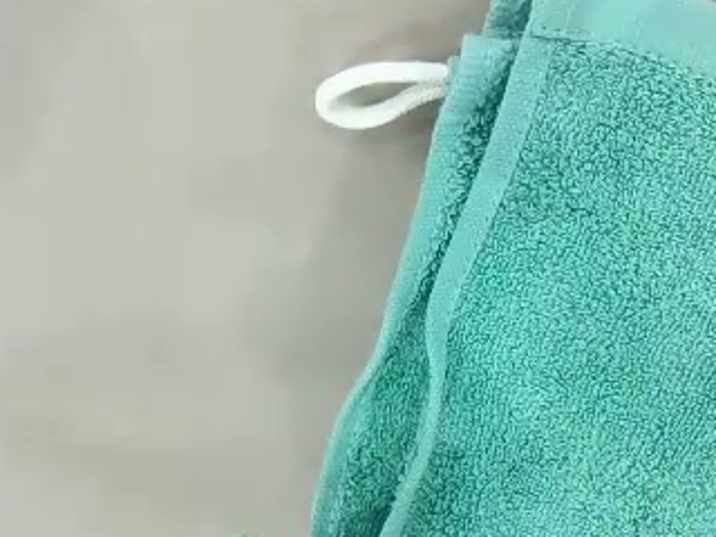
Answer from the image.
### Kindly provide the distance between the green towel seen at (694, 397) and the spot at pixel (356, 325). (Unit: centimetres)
Just about 9.6 centimetres.

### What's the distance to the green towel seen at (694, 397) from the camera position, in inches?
That's 7.4 inches.

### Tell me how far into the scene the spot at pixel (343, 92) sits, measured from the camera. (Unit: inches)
Depth: 8.1 inches.

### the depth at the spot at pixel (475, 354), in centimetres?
It's about 19.8 centimetres away.

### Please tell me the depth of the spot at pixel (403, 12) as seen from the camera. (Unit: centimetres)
Close to 19.7 centimetres.

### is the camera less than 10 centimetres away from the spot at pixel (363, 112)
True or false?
False.

